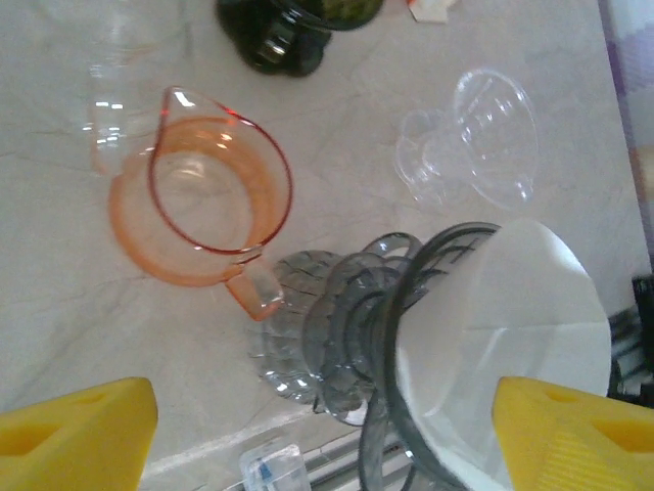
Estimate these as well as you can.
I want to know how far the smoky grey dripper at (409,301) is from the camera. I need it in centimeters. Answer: The smoky grey dripper at (409,301) sits about 15.0 centimeters away.
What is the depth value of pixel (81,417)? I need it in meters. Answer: Approximately 0.070 meters.
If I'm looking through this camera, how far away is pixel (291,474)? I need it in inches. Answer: 11.1 inches, roughly.
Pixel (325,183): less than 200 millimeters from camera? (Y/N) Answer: N.
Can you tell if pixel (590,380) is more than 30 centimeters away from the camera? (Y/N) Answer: N.
